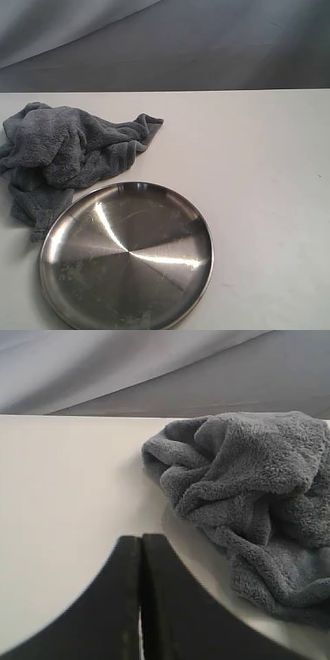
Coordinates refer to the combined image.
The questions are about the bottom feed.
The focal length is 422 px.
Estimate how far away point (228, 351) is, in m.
1.048
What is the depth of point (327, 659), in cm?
30.7
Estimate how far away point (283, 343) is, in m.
1.038
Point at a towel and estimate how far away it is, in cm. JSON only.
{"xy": [276, 497], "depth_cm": 38.2}
